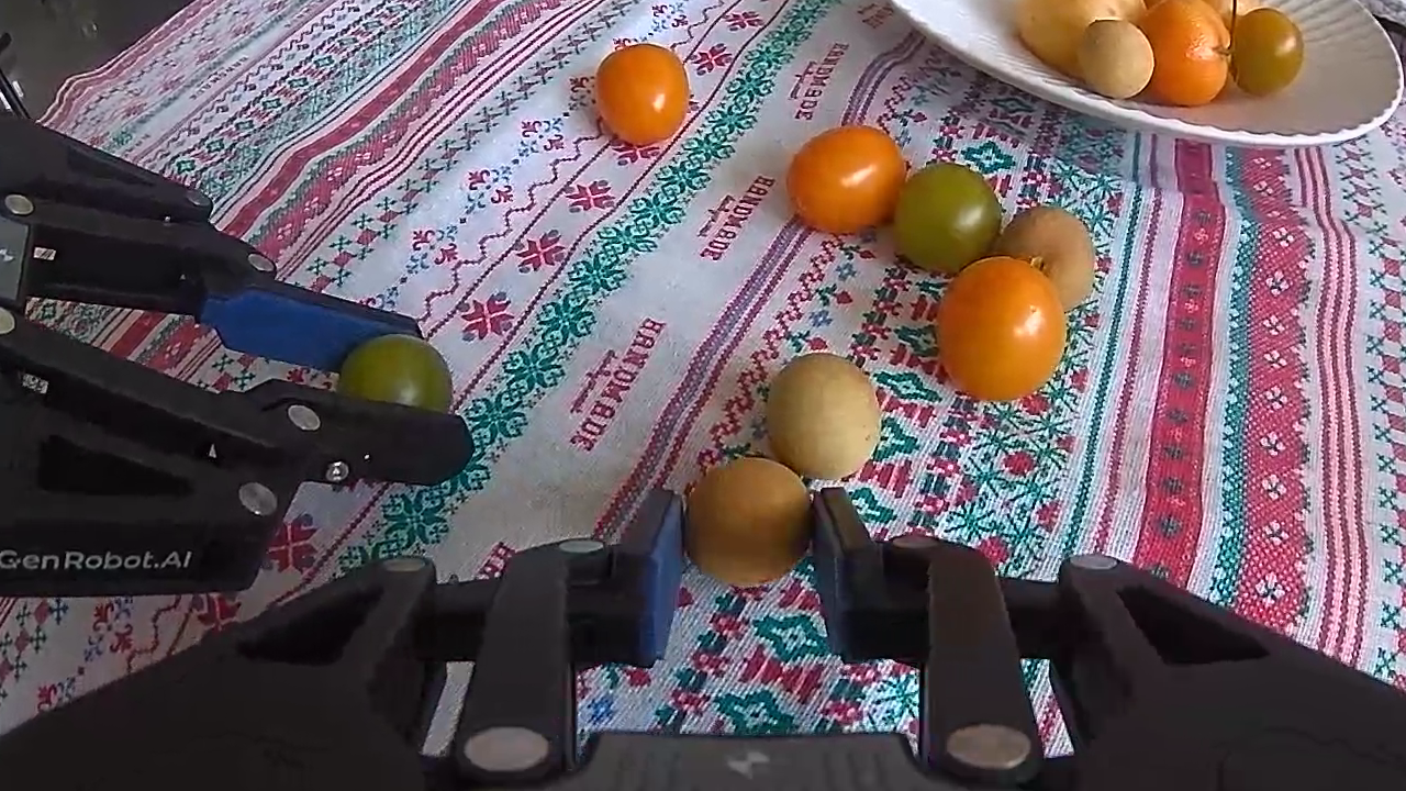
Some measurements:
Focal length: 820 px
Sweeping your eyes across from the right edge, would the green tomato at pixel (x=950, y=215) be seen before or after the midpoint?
before
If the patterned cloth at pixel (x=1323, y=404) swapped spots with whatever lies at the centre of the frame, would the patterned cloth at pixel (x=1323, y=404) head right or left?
left
